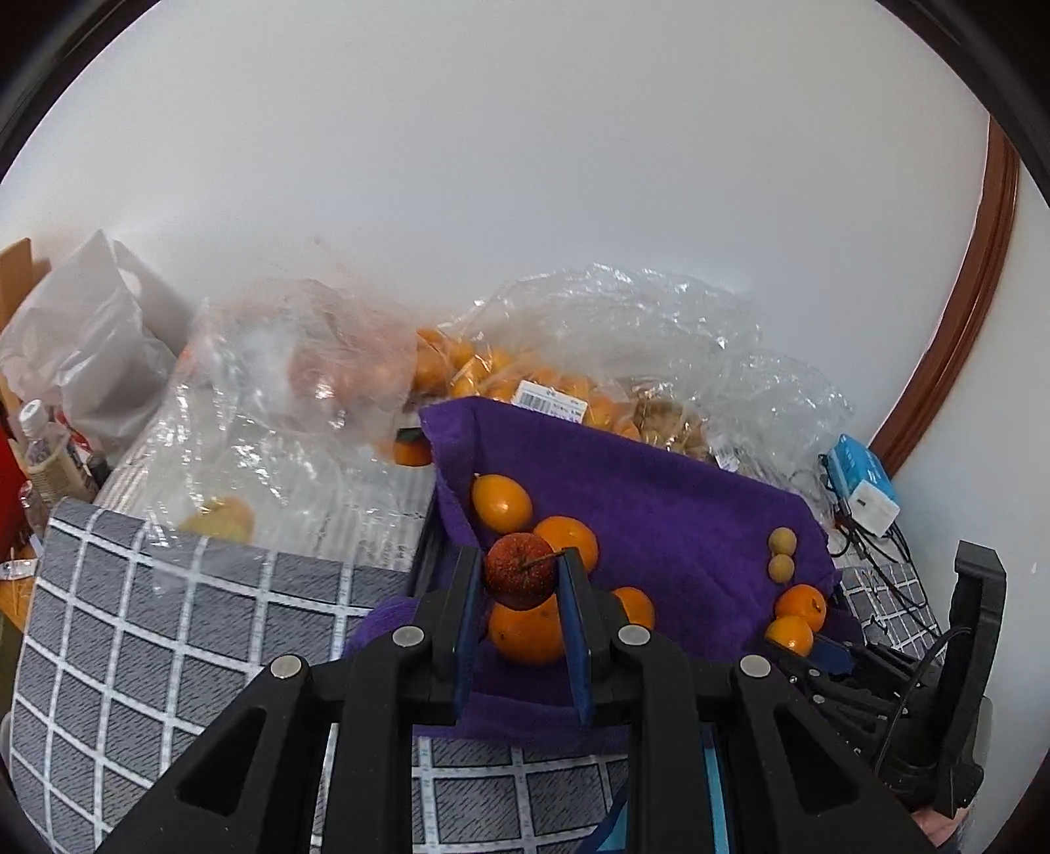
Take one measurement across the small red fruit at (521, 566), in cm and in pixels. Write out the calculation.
Physical span ≈ 2.3 cm
Opposite edges: (521, 533), (521, 610)
Span in pixels = 610 - 533 = 77 px
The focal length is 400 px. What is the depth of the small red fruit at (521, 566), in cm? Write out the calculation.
Distance = focal length * physical span / span in pixels = 400 * 2.3 / 77 = 11.9 cm
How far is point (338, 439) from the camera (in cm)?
22.4
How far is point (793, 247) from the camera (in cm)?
32.7
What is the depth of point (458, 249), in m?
0.335
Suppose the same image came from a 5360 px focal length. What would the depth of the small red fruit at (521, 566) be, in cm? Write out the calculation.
Distance = focal length * physical span / span in pixels = 5360 * 2.3 / 77 = 160.1 cm
